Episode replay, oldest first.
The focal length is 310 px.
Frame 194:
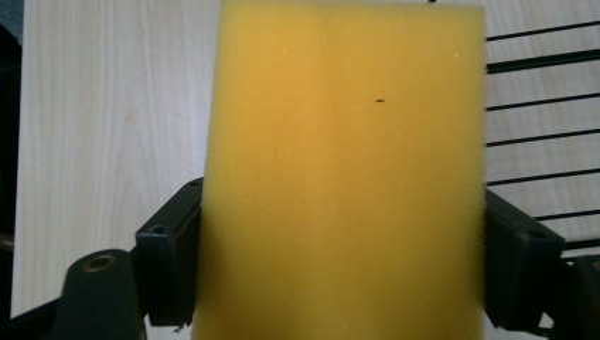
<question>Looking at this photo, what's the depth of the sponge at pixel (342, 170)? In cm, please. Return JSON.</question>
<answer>{"estimate_cm": 7.1}</answer>
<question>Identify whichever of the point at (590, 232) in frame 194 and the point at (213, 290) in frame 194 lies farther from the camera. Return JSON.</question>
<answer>{"estimate": "point at (590, 232) in frame 194"}</answer>
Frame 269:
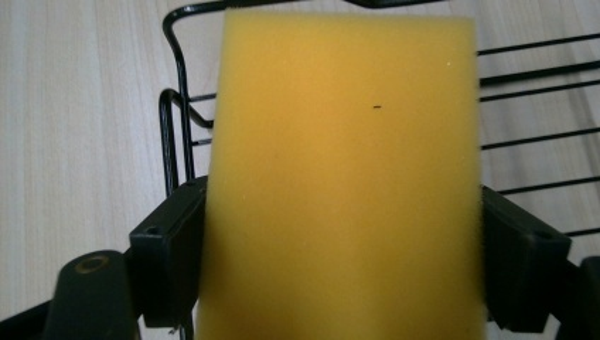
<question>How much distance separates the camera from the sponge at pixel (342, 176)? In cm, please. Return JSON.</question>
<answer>{"estimate_cm": 7.2}</answer>
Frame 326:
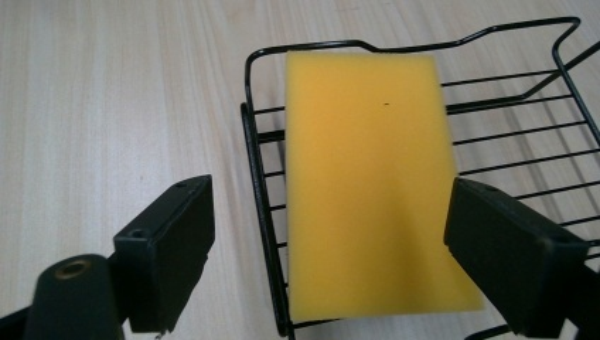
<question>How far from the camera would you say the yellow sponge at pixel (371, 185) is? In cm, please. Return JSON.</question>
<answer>{"estimate_cm": 12.7}</answer>
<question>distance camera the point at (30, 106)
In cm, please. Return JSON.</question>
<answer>{"estimate_cm": 19.2}</answer>
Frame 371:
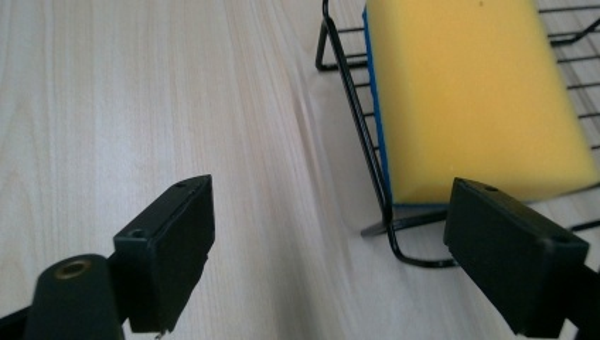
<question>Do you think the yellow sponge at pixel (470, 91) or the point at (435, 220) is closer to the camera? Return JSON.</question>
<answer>{"estimate": "yellow sponge at pixel (470, 91)"}</answer>
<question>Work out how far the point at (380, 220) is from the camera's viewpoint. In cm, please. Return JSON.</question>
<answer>{"estimate_cm": 16.7}</answer>
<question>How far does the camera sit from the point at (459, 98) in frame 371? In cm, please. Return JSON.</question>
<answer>{"estimate_cm": 12.0}</answer>
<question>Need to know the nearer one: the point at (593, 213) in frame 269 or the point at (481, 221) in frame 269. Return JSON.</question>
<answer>{"estimate": "point at (481, 221) in frame 269"}</answer>
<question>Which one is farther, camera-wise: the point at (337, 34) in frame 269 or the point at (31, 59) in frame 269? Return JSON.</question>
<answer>{"estimate": "point at (31, 59) in frame 269"}</answer>
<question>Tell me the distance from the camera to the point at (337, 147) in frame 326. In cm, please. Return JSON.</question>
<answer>{"estimate_cm": 13.1}</answer>
